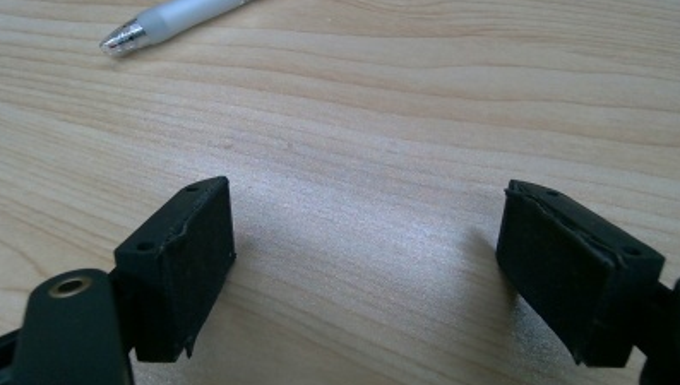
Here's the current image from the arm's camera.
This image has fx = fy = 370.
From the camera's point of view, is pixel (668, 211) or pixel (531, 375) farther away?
pixel (668, 211)

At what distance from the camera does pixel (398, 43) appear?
143 millimetres

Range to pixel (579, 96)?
132 millimetres

